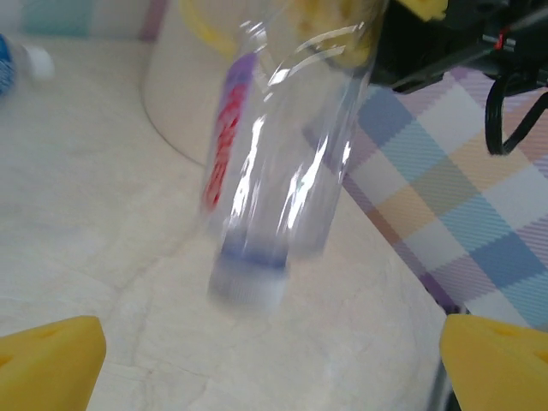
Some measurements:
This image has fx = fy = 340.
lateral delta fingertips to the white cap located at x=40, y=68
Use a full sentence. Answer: Centering the tool tip on the white cap located at x=40, y=68 calls for a sideways translation of 24.6 cm to the left.
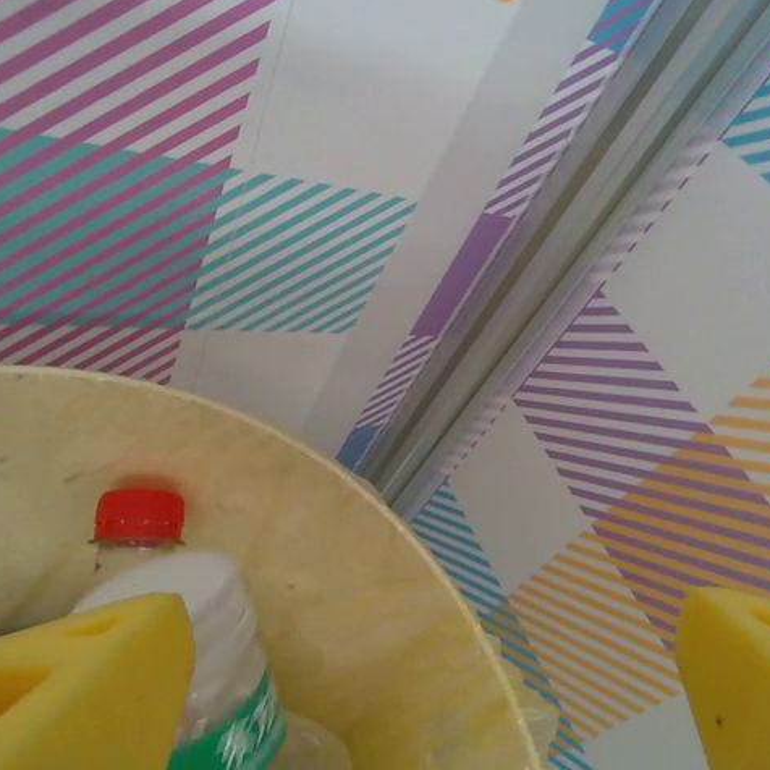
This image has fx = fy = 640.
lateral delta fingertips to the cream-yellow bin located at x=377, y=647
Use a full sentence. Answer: Centering the tool tip on the cream-yellow bin located at x=377, y=647 calls for a sideways translation of 1.9 cm to the left.
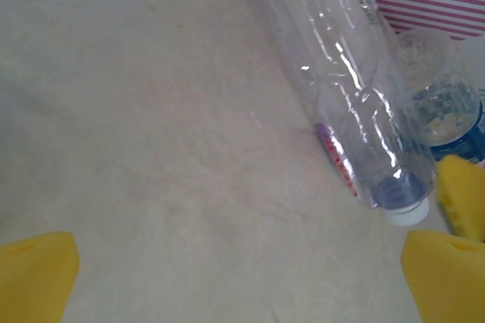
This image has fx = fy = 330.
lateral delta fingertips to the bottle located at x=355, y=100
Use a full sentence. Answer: Centering the tool tip on the bottle located at x=355, y=100 calls for a sideways translation of 6.3 cm to the right.
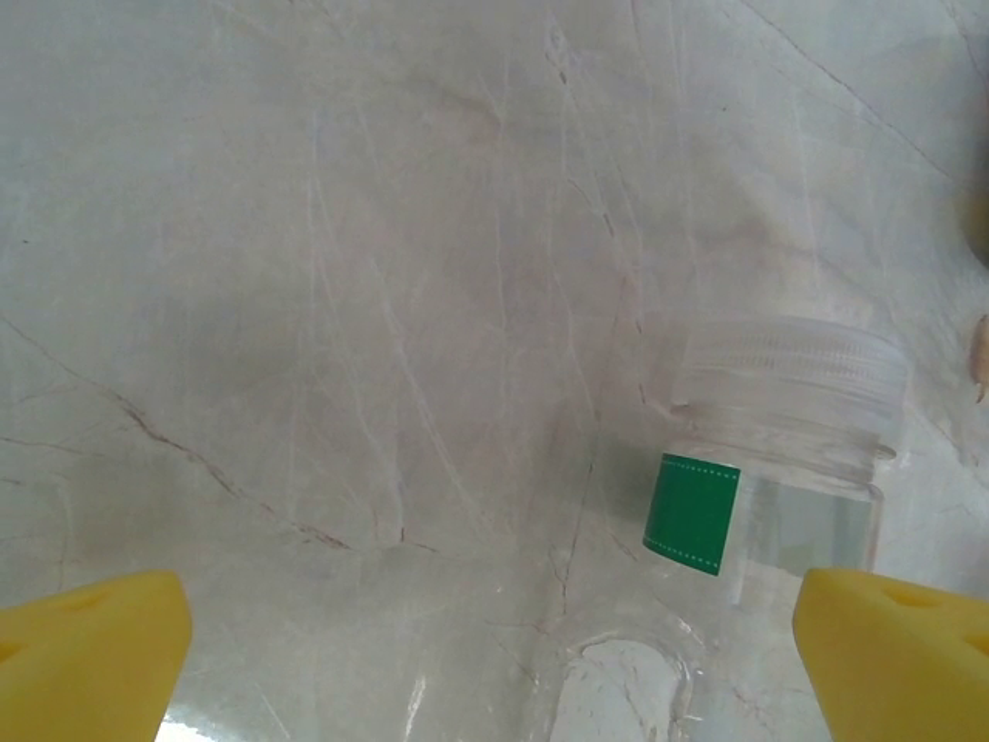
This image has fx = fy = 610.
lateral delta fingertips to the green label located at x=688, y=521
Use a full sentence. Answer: Centering the tool tip on the green label located at x=688, y=521 calls for a sideways translation of 3.6 cm to the right.
